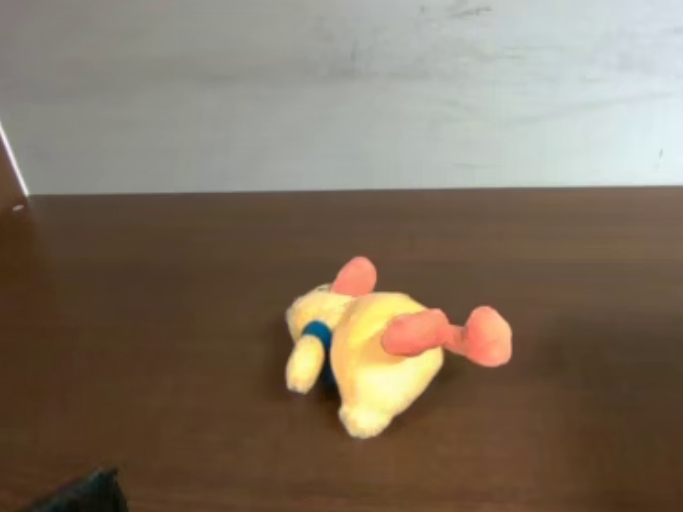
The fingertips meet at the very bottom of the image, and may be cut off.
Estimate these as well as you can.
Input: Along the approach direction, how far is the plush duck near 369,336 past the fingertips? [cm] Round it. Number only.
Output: 20
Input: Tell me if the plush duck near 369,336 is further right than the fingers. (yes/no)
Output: no
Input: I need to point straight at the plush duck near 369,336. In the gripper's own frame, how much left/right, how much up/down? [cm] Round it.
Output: 2 left, then 9 down
